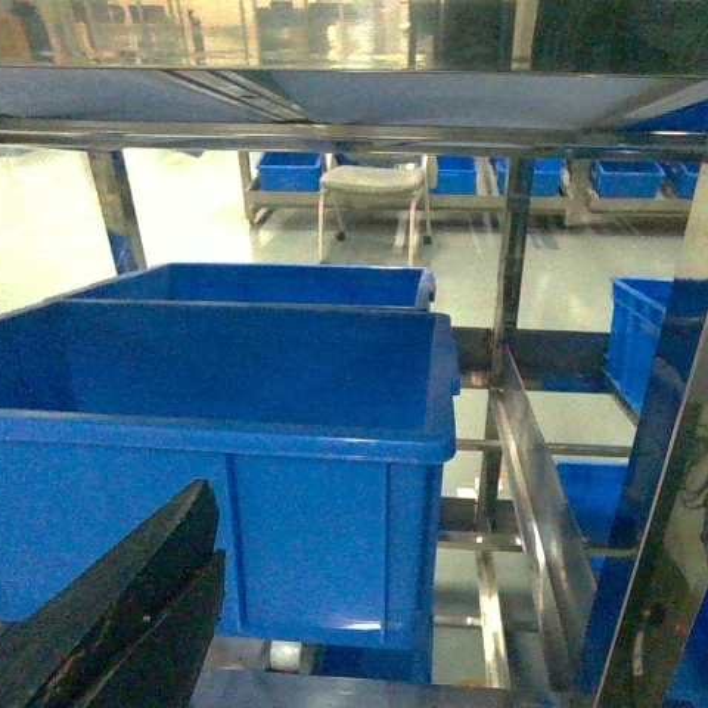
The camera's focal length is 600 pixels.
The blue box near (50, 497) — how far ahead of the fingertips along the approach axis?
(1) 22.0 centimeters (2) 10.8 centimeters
(1)
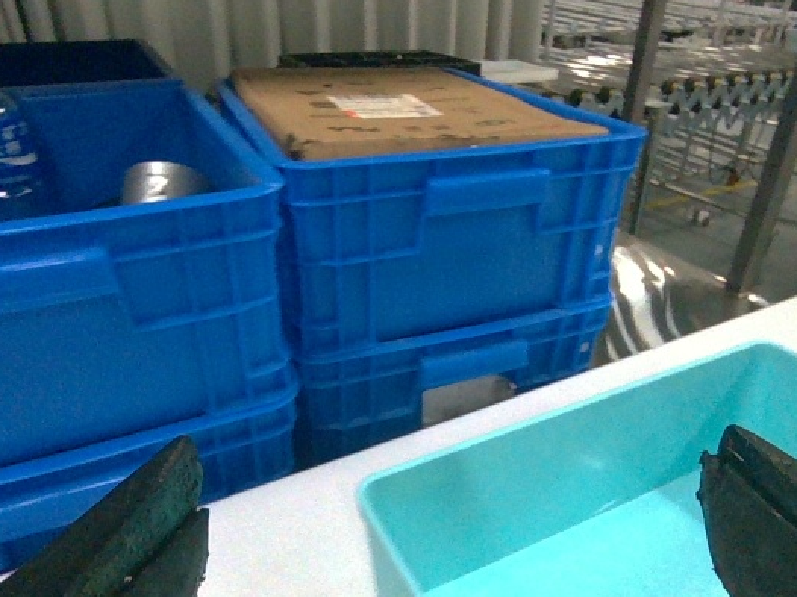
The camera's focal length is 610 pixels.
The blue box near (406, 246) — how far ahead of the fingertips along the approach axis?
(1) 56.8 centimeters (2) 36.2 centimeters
(2)
